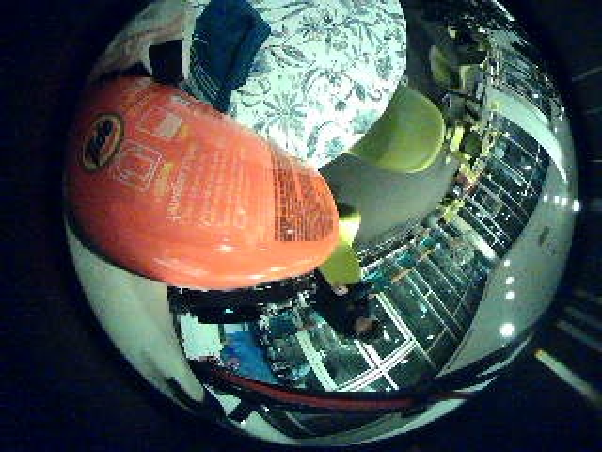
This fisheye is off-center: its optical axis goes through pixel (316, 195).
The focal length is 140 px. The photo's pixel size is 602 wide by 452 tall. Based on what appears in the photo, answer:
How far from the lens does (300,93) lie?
29.5 centimetres

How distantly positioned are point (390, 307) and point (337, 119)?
3.886 m

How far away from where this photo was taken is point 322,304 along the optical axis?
1.150 meters

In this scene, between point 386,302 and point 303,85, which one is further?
point 386,302

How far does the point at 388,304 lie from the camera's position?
97.83 inches

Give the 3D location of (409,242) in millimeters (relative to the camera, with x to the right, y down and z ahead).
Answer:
(2451, 1455, 3381)

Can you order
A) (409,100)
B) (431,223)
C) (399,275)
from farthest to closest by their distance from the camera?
(431,223), (399,275), (409,100)

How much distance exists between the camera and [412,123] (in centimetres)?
60.0

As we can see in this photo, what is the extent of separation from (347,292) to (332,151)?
1.270 meters

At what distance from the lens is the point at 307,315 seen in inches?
69.28

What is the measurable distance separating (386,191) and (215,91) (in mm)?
2398

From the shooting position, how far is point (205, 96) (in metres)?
0.168

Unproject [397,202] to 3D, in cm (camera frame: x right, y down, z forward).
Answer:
(153.8, 25.9, 260.0)

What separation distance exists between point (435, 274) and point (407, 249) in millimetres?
1155

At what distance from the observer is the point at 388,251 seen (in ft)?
10.812

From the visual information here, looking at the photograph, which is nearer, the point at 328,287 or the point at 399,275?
the point at 328,287

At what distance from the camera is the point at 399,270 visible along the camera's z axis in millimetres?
3017

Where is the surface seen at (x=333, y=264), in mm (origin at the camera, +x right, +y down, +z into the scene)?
(130, 732, 1276)

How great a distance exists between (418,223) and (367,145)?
4.273 m

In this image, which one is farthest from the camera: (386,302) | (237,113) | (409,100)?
(386,302)

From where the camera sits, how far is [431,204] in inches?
139.51

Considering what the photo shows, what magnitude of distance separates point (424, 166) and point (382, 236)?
3.118 m

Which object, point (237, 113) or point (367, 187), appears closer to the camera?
point (237, 113)
